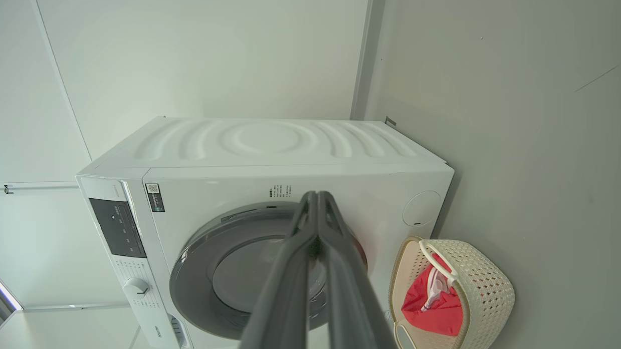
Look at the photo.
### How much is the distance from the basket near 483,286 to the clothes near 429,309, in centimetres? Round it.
14

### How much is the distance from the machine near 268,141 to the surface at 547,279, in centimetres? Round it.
63

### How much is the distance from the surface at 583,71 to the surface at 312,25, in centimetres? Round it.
80

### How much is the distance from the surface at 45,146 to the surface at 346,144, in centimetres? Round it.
116

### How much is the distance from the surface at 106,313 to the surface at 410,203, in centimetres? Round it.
171

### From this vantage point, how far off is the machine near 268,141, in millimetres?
638

